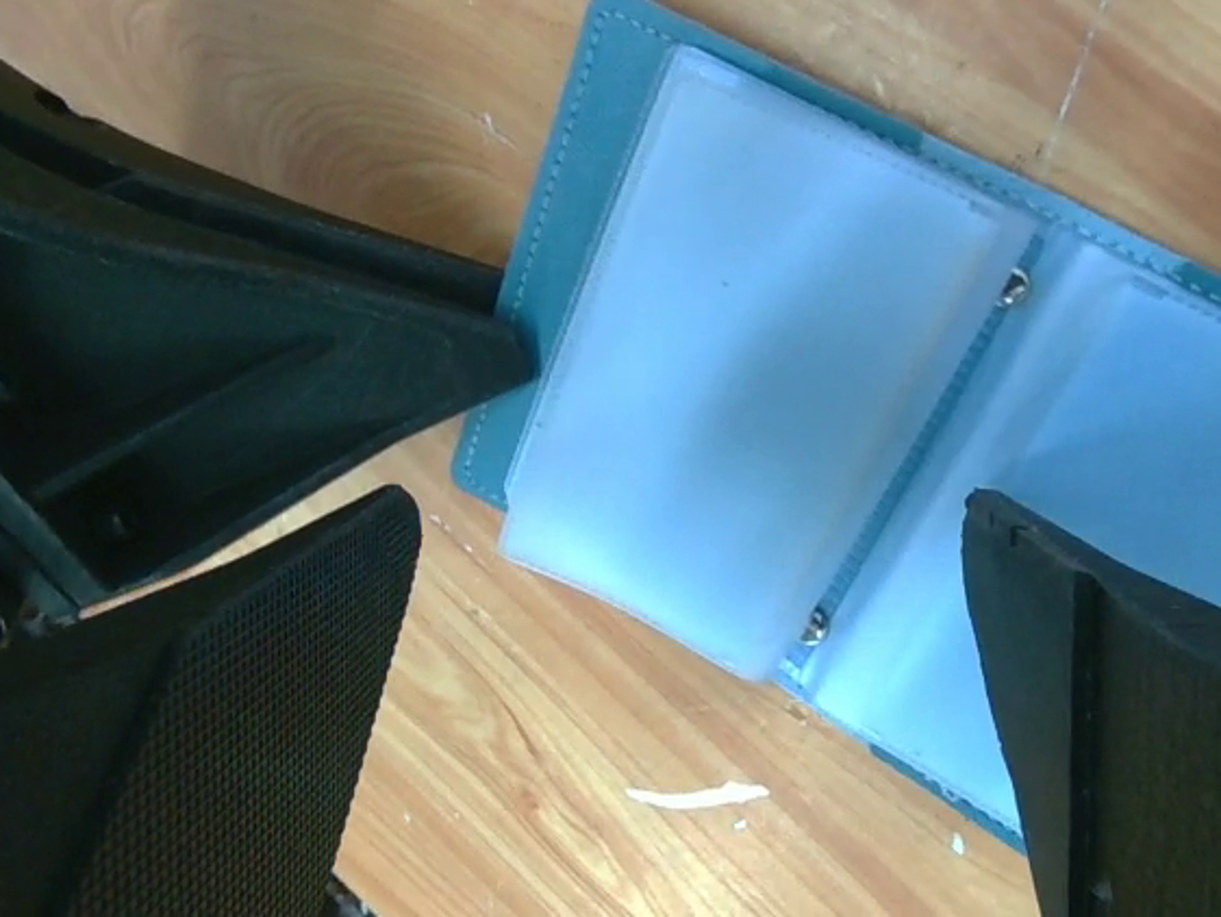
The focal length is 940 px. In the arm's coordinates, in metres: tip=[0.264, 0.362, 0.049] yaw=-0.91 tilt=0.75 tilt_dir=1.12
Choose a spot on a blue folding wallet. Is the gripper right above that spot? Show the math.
Blue folding wallet: at (846, 329)
Spot straight below the gripper: (720, 489)
Offset right in the image ≈ 0.023 m
Offset up in the image ≈ 0.029 m
Image right, in the arm's axes = (cos(yaw), sin(yaw)) = (cos(-0.91), sin(-0.91)) = (0.614, -0.790)
Image up, in the arm's axes = (-sin(yaw), cos(yaw)) = (0.790, 0.614)
Move = offset right * image right + offset up * image up = 0.023 * (0.614, -0.790) + 0.029 * (0.790, 0.614) = (0.037, 0.000) m
Target = tip + move = (0.264, 0.362) + (0.037, 0.000) = (0.301, 0.362) m
Length of the move = sqrt(0.037^2 + 0.000^2) = 0.037 m
Lined up (within 0.02 m)? 0.037 >= 0.02, so no
